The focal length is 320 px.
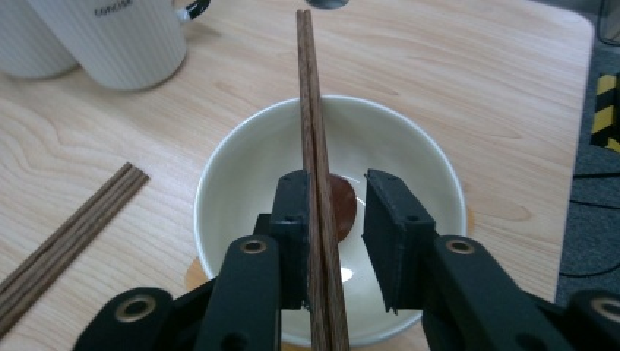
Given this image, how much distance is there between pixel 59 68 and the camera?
270 millimetres

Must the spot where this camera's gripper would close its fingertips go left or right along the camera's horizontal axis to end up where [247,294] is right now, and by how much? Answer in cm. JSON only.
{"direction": "left", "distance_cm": 2.0}

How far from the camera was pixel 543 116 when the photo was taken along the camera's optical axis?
0.816ft

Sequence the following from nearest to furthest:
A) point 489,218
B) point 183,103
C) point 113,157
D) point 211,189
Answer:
point 211,189 → point 489,218 → point 113,157 → point 183,103

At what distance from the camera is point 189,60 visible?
28.4 cm

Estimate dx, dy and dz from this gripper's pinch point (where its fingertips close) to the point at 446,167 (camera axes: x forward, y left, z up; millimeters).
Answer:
(36, -56, 12)

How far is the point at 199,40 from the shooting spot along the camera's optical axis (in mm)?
297

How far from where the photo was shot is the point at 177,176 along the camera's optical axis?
0.23m

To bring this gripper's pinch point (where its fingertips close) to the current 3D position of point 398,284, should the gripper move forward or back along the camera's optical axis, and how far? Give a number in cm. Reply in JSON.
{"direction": "back", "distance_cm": 3.4}

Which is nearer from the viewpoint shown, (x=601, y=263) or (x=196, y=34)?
(x=196, y=34)

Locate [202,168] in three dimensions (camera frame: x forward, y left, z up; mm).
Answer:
(230, 77, 5)

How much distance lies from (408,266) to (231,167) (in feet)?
0.36

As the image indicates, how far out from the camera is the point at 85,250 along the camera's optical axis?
0.662 feet

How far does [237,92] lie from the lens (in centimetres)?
26.5

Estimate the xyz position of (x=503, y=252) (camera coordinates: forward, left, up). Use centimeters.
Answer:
(19.7, -12.3, -4.8)

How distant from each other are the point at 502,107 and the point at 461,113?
1.38 inches

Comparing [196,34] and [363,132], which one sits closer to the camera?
[363,132]

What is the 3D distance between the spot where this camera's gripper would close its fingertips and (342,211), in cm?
7.4

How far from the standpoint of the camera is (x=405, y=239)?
0.247 ft

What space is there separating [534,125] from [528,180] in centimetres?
5.3

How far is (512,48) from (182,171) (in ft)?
1.00

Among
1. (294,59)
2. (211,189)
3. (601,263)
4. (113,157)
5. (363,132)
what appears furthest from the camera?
(601,263)

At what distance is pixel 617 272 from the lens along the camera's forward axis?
2.511ft

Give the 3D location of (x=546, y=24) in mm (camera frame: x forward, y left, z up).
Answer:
(301, -228, 146)

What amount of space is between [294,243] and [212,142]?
18.3 cm

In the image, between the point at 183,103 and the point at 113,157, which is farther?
the point at 183,103

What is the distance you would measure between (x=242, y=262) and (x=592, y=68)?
1.48 meters
